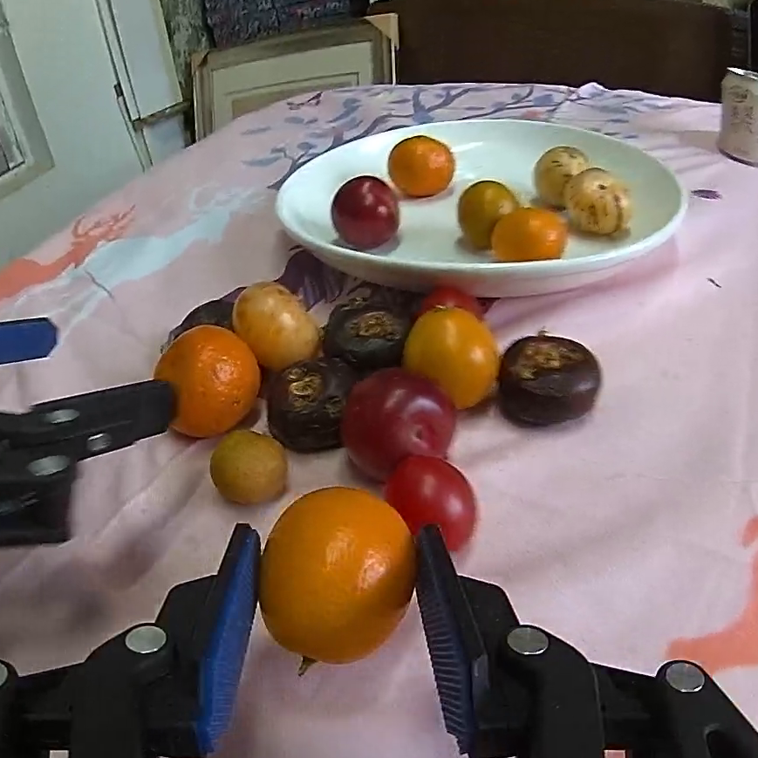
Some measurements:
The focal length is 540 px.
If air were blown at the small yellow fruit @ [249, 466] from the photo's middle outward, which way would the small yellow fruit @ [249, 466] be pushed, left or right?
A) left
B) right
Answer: A)
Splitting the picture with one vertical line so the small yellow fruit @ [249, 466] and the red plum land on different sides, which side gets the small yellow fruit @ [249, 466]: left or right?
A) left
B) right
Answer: A)
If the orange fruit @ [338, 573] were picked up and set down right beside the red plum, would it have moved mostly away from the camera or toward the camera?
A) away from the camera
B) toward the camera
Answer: A)
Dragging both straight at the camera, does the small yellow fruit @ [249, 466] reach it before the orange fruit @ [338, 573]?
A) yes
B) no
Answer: B)
